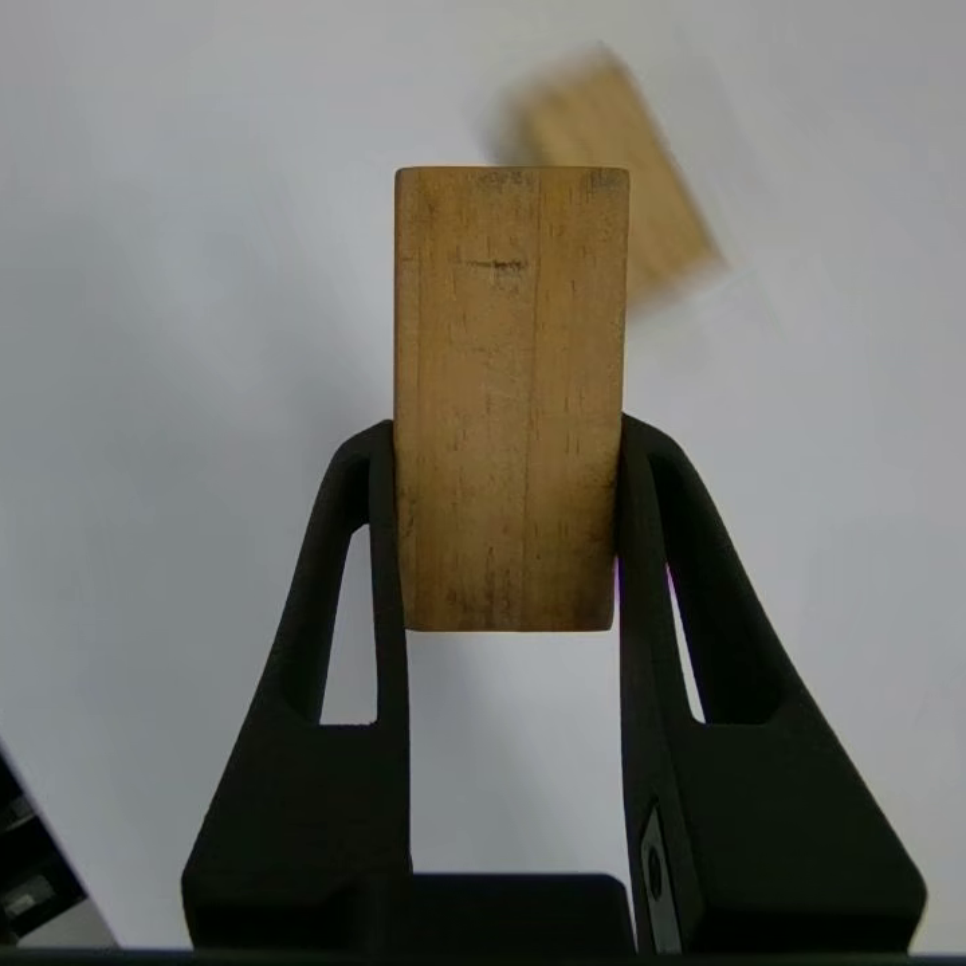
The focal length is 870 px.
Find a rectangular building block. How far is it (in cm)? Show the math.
Position in the image: (510, 389)
Endpoints: (510, 631), (512, 167)
Size in pixels = √((512 − 510)² + (631 − 167)²) = 464 px
Actual size ≈ 6.4 cm
Distance from the camera = focal length × actual size ÷ size in pixels = 870 × 6.4 ÷ 464 = 12.0 cm
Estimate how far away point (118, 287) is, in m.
0.253
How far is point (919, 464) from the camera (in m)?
0.263
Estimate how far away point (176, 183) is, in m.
0.256
